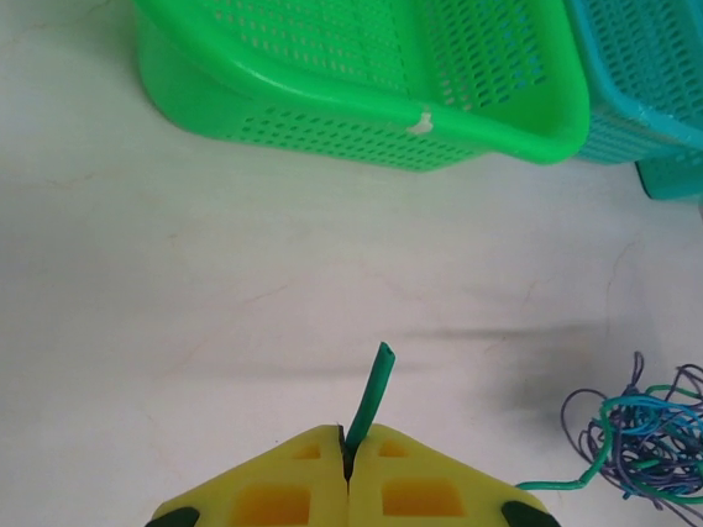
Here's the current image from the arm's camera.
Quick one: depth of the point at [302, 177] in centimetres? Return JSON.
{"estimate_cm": 27.2}

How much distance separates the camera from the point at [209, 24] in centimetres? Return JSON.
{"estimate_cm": 14.5}

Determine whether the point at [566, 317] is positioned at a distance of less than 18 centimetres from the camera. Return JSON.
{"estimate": false}

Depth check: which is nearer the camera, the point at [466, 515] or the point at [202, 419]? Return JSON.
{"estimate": "point at [466, 515]"}

